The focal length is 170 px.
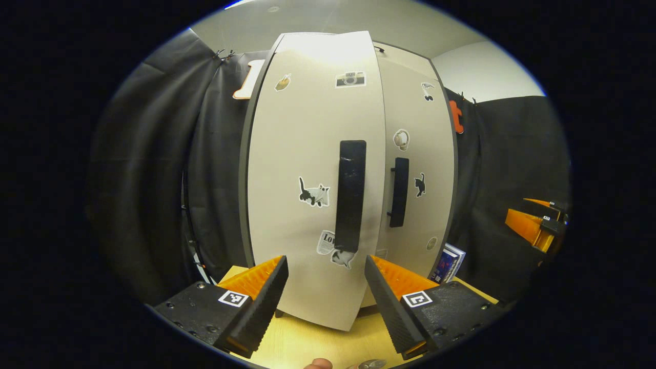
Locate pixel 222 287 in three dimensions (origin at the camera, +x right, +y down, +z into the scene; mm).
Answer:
(-66, 72, 68)

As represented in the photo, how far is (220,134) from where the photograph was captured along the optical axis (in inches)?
22.81

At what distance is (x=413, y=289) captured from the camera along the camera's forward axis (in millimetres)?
73

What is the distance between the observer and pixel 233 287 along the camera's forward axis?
2.83 inches

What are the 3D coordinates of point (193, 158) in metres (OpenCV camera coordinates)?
(-0.565, -0.134, 0.512)

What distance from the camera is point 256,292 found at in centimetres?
7.4

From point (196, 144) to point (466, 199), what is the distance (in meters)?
1.300

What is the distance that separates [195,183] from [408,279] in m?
0.753

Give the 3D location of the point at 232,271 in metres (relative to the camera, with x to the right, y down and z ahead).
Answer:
(-0.448, 0.455, 0.575)

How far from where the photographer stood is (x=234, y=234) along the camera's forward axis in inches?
24.10

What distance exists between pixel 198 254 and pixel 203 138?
596mm

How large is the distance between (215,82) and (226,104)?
0.241 meters

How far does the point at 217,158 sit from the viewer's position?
0.578 metres

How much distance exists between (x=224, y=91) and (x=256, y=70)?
20.1 centimetres

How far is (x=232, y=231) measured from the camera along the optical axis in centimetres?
60.9

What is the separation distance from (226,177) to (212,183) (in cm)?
7.5

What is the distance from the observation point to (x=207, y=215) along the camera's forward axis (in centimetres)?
54.9

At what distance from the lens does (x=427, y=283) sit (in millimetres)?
76
